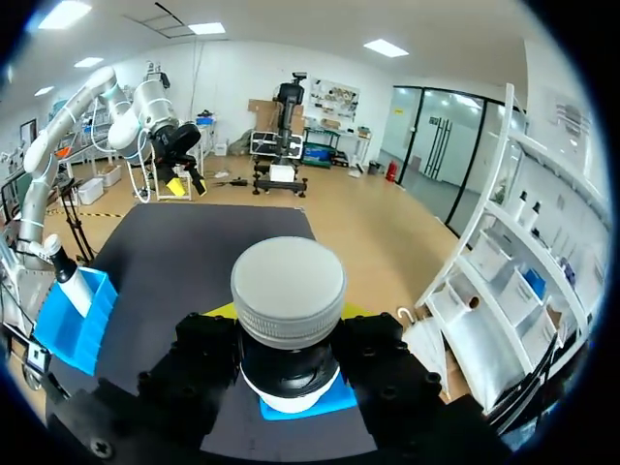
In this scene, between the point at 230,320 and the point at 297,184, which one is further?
the point at 297,184

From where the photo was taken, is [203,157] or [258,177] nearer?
[258,177]

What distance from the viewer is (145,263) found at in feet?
1.392

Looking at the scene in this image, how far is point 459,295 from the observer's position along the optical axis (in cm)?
96.5

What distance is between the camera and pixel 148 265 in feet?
1.378

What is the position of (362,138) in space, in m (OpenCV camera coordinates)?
(1.439, -2.000, 4.152)

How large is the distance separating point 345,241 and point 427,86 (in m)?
3.772

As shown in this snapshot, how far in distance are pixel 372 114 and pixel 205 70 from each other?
373.1 cm

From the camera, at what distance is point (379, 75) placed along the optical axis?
136.02 inches

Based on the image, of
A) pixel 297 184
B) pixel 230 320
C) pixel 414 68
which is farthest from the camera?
pixel 414 68

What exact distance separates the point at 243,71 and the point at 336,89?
1.954 m

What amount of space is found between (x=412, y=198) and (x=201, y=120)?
3879mm

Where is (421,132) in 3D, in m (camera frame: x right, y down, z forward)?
(2.450, -1.887, 3.227)

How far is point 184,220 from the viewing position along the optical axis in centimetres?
60.4

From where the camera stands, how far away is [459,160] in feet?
8.120

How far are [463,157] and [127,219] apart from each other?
12.873 ft

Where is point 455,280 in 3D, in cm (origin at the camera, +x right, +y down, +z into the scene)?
(110.9, 37.9, 109.9)

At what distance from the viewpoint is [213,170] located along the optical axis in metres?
2.965

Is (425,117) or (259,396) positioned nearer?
(259,396)

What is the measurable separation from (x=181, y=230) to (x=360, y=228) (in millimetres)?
1993

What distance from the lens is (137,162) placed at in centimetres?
45.6

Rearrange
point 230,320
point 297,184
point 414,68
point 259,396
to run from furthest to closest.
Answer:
point 414,68 > point 297,184 > point 259,396 > point 230,320

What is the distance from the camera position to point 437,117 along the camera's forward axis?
109.40 inches
